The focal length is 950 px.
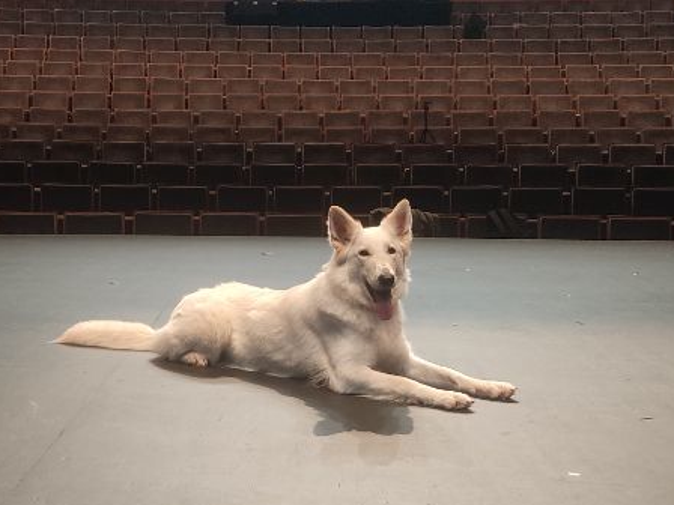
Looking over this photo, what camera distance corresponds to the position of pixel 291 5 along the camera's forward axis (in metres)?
12.5

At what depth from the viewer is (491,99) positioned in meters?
9.39

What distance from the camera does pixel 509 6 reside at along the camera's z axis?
13524 mm

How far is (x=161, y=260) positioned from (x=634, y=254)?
3095mm

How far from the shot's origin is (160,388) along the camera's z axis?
2519 mm

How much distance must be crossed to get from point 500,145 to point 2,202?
14.2ft

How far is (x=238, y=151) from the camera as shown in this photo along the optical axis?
8018 mm

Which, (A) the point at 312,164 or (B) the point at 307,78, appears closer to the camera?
(A) the point at 312,164

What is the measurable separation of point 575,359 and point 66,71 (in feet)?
27.0

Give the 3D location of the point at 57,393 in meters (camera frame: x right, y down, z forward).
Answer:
(-0.75, 0.38, 2.47)

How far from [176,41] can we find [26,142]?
12.4ft

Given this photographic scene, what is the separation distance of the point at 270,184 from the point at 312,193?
0.53m

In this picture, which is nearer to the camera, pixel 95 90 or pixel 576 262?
pixel 576 262

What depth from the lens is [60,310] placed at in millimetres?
3804

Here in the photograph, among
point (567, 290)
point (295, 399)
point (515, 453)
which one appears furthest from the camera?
point (567, 290)

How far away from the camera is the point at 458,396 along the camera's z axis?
240 cm

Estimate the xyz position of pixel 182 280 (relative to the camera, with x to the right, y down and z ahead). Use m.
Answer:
(-0.78, 0.14, 4.74)

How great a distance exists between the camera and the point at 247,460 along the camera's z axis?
194 centimetres

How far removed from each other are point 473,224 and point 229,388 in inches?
208

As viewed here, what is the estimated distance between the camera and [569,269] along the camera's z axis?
5.52m

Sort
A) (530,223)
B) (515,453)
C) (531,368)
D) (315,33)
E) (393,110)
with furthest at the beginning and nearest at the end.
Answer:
(315,33), (393,110), (530,223), (531,368), (515,453)

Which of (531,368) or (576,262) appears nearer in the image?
(531,368)

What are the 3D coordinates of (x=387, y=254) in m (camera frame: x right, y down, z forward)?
(0.13, 0.01, 2.46)
